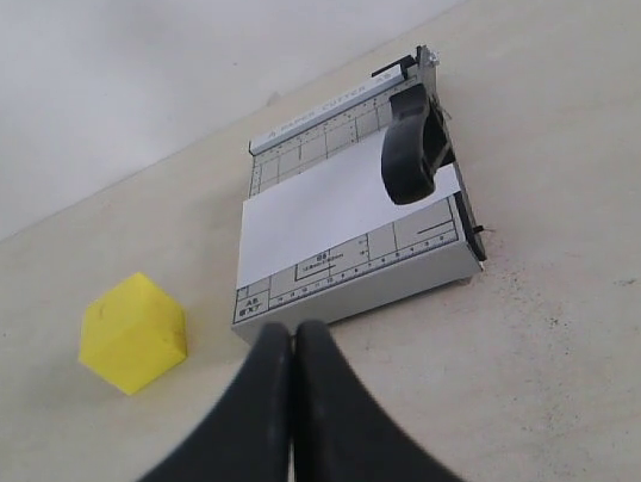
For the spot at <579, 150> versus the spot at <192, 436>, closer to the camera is the spot at <192, 436>.
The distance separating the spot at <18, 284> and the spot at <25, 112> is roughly 9 inches.
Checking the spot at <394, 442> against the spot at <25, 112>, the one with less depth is the spot at <394, 442>.
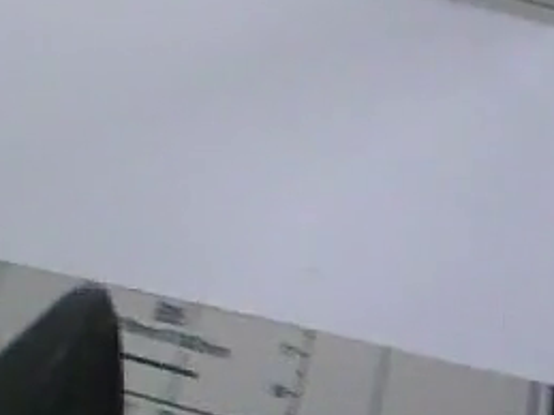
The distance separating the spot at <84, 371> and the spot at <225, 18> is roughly 9 inches.
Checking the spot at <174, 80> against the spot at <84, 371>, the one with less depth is the spot at <84, 371>.
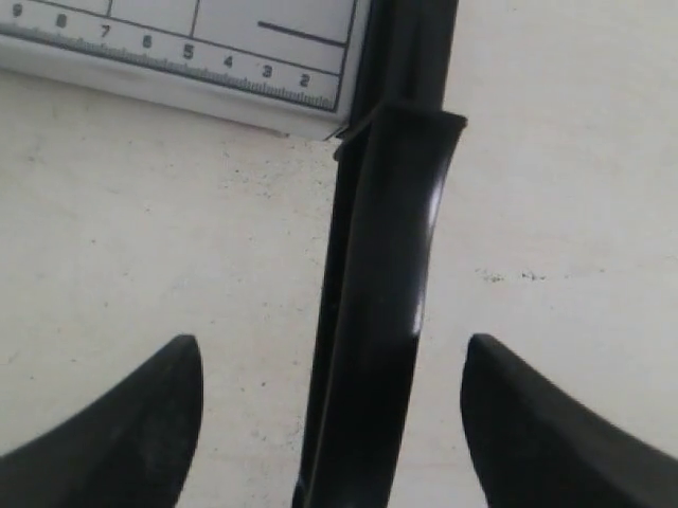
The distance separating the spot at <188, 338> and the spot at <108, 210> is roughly 3 inches.
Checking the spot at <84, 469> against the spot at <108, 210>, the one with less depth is the spot at <84, 469>.
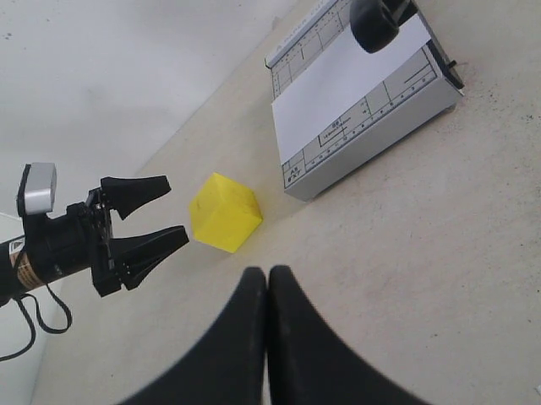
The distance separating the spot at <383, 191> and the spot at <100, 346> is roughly 24 inches.
